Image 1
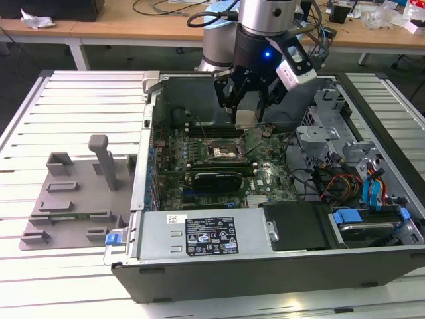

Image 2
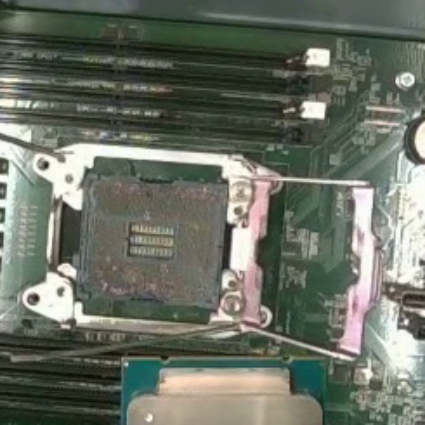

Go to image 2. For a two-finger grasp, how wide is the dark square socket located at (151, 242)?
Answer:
Somewhere near 5.9 centimeters.
